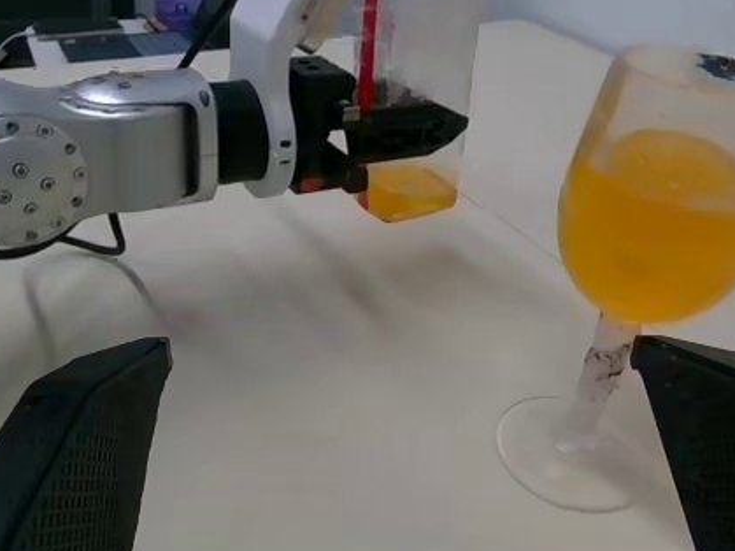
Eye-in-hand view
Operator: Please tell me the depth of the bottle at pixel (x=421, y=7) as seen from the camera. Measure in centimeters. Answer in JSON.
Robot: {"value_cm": 33.1}
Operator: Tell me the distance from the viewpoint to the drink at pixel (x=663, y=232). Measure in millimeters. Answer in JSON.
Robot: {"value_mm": 224}
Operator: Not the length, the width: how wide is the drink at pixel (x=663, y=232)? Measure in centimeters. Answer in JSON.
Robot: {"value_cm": 7.2}
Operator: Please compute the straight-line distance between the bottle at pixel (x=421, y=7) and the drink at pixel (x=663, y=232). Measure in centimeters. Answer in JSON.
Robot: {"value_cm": 17.2}
